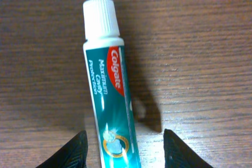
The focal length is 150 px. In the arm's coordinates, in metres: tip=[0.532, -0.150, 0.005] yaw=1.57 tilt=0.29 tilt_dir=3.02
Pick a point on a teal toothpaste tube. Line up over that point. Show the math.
Teal toothpaste tube: pixel (108, 88)
Spot straight below the gripper: (121, 138)
Gap right in the picture: about -0.007 m
Gap up in the picture: about 0.035 m
Picture right, in the arm's axes = (cos(yaw), sin(yaw)) = (cos(1.57), sin(1.57)) = (0.001, 1.000)
Picture up, in the arm's axes = (-sin(yaw), cos(yaw)) = (-1.000, 0.001)
Move = gap right * picture right + gap up * picture up = -0.007 * (0.001, 1.000) + 0.035 * (-1.000, 0.001) = (-0.035, -0.007) m
New position = tip + move = (0.532, -0.150) + (-0.035, -0.007) = (0.497, -0.157) m
Distance to move = sqrt((-0.035)^2 + (-0.007)^2) = 0.036 m
Lined up to begin with (within 0.02 m)? 0.036 >= 0.02, so no
